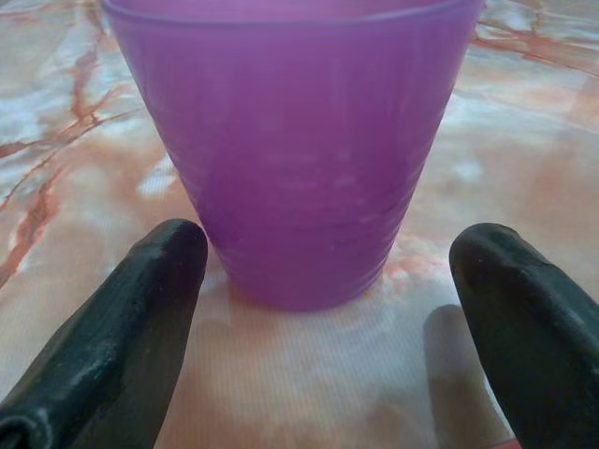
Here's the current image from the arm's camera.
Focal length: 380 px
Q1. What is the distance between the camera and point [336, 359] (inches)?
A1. 3.9 in.

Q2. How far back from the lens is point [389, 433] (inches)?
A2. 3.4 in.

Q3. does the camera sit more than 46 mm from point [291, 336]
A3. Yep.

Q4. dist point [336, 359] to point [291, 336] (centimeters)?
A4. 1.4 cm.

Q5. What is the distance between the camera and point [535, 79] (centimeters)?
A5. 22.6 cm.

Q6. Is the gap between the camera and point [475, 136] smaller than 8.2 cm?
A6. Nope.

